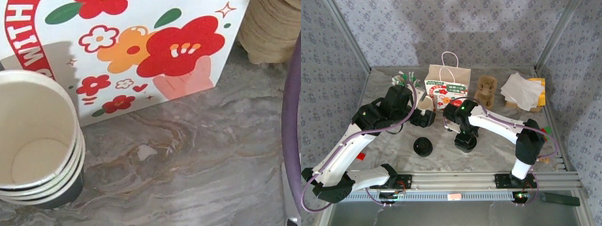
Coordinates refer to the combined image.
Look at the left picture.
**The bag at [101, 16] and the spot at [123, 187]: how much farther off is the second one? (Unit: centimeters) A rough figure will do. Return JSON.**
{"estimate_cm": 12}

**Depth of the spot at [211, 19] from the viewer? (Unit: centimeters) A rough figure will do. Return JSON.**
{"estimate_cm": 34}

**How far from the spot at [208, 87] is the bag at [101, 16]? (Unit: centimeters) A rough figure will do. Return JSON.**
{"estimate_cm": 20}

**Along the viewing direction, how far away is the spot at [208, 87]? (Unit: centimeters) A rough figure will do. Return JSON.**
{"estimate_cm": 46}

**Distance to the spot at [194, 199] exceeds distance to the spot at [195, 8] by how much? (Unit: centimeters) A rough figure will do. Return JSON.**
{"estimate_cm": 9}

**Does the spot at [56, 197] lie farther from the camera than the spot at [83, 97]? Return JSON.**
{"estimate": false}

**What is the distance between the spot at [211, 19] and the spot at [194, 199], measured point to point? (Unit: centimeters) A rough figure will do. Return JSON.**
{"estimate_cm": 19}

**In the actual world, the spot at [123, 187] is how far from the spot at [56, 197]? (Unit: centimeters) A rough figure will do. Return JSON.**
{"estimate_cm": 12}

